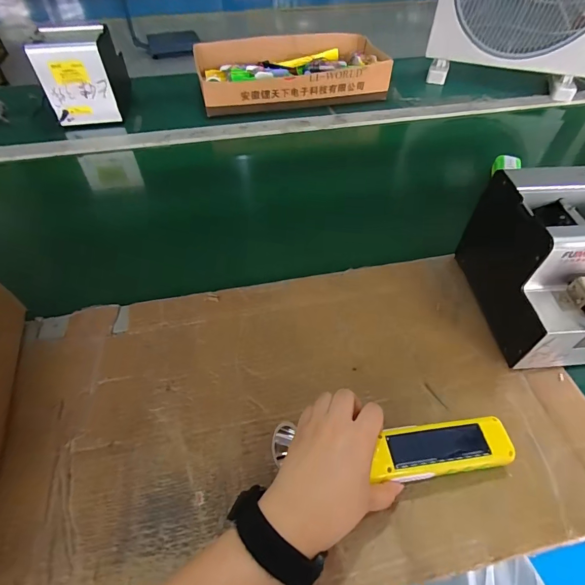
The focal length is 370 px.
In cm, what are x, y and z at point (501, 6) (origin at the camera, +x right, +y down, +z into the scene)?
(44.8, -61.3, 78.8)

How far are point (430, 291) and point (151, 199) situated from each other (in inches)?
27.82

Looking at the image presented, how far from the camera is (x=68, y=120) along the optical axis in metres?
0.74

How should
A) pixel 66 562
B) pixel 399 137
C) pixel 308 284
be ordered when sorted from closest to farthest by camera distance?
pixel 66 562
pixel 308 284
pixel 399 137

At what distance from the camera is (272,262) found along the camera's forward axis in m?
1.04

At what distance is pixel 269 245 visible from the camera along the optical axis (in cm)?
102.0

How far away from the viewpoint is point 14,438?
36.5cm

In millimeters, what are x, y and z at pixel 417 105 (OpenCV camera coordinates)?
(283, -425, 833)

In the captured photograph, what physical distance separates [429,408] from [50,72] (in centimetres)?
84.6

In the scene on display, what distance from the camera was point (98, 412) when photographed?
0.39 metres

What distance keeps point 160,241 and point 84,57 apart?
402 millimetres

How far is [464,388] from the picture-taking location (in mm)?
399

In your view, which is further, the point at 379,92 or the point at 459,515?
the point at 379,92

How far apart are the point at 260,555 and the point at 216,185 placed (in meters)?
0.84

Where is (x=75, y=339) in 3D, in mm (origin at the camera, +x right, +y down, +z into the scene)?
(-261, 56, 443)

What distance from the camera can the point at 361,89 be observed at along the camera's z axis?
31.68 inches

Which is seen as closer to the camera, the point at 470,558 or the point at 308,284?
the point at 470,558

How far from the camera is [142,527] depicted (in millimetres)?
324

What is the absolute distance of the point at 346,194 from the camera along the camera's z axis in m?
1.02

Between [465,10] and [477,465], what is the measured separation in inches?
37.07

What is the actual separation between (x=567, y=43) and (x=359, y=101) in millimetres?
453

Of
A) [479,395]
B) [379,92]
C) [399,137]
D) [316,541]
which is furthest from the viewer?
[399,137]

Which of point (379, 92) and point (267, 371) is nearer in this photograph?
point (267, 371)
